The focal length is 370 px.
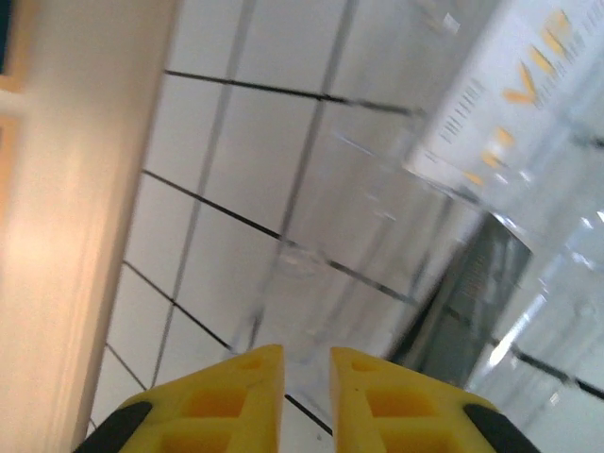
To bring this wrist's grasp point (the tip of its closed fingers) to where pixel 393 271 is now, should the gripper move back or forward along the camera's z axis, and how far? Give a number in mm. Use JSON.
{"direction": "forward", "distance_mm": 119}

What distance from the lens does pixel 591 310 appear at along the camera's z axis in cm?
15.7

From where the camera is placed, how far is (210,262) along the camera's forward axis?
12.19 inches

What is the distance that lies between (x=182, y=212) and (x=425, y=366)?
26.4cm

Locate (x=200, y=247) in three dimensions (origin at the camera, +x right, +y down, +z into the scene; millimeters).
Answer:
(-85, 16, 319)

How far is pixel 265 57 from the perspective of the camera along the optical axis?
28.0 centimetres

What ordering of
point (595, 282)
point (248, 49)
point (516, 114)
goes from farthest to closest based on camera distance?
1. point (248, 49)
2. point (595, 282)
3. point (516, 114)

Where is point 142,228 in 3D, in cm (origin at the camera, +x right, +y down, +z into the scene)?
(-16.0, 0.0, 37.6)

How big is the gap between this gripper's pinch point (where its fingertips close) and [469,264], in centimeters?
6.2

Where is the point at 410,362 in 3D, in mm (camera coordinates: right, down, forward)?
(37, 45, 125)

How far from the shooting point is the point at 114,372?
400mm

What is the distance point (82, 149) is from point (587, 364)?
0.419m

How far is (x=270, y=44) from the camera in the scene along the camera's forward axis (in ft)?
0.912

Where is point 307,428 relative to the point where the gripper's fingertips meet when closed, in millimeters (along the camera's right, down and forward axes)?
(3, 98, 151)

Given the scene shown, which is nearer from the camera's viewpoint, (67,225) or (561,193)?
(561,193)

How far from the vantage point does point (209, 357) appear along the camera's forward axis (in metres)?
0.307

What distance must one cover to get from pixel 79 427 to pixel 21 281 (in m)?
0.212

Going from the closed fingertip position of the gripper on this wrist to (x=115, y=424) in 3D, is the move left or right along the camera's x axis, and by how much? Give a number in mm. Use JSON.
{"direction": "left", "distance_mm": 31}

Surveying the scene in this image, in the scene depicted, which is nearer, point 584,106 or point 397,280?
point 584,106

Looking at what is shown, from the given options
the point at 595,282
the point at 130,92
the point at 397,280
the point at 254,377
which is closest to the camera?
the point at 254,377

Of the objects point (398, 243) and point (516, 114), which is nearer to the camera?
point (516, 114)

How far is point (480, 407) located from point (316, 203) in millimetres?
191

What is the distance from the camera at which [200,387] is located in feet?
0.232

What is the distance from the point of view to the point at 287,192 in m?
0.262

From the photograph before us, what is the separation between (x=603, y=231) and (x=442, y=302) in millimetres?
92

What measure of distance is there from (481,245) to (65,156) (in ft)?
1.241

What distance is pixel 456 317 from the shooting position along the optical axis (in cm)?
12.7
